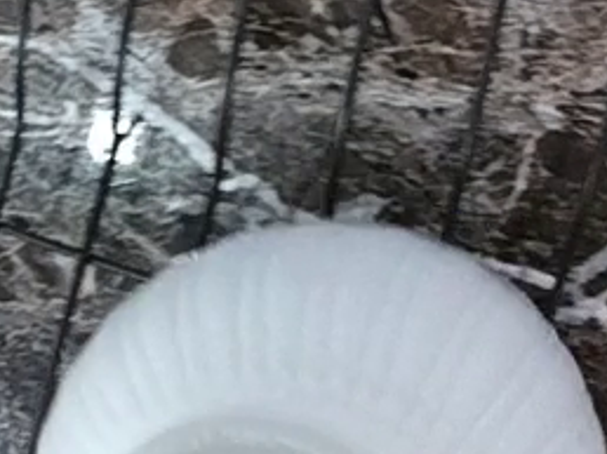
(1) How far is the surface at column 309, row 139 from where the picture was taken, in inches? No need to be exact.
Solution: 8 in
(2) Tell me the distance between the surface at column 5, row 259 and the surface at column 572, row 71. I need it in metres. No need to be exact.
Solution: 0.16 m
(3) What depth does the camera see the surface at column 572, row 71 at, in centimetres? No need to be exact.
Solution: 18 cm
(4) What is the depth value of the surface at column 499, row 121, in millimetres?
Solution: 188 mm
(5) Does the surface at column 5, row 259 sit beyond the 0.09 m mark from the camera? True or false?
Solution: true
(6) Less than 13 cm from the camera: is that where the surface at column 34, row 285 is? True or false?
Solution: false
